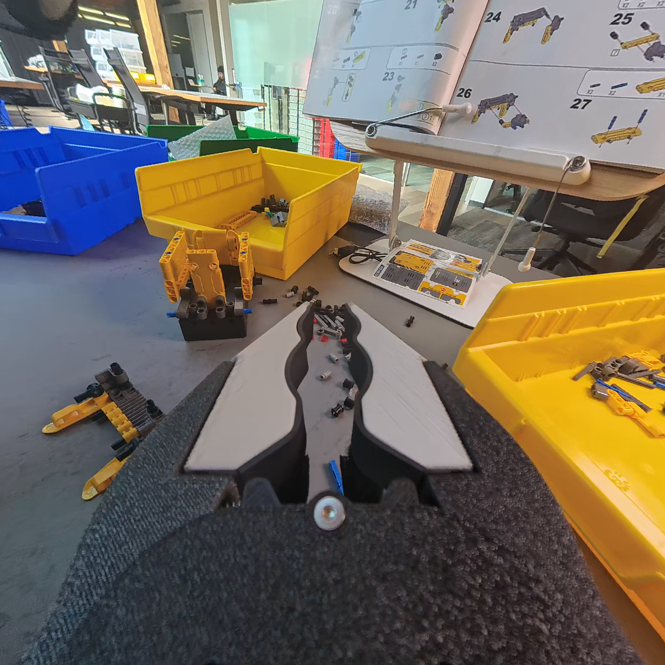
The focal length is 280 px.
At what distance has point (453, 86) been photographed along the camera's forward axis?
0.266 metres

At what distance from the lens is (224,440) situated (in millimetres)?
69

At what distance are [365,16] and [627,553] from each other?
47.2 cm

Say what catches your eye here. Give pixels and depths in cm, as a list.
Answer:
- white stand (468, 162): 27.3 cm
- block model (210, 284): 25.0 cm
- yellow bin (248, 205): 54.3 cm
- little blue pin (336, 476): 17.8 cm

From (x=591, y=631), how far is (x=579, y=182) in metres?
0.315

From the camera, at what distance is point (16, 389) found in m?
0.210

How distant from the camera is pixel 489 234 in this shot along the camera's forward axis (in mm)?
2677

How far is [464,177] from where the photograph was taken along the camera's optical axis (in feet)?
5.817

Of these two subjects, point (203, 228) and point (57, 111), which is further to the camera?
point (57, 111)

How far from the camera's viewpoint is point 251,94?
491.1 centimetres

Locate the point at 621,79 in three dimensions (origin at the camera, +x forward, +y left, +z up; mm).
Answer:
(220, -228, 199)

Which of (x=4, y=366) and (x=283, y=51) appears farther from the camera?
(x=283, y=51)

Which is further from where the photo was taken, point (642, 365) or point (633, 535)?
point (642, 365)

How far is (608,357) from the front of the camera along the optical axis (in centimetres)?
28.9

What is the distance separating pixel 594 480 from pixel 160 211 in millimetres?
495

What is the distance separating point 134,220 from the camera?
0.461 metres

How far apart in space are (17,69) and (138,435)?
7066mm

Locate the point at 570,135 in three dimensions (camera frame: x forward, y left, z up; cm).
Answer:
(23.7, -20.2, 16.7)
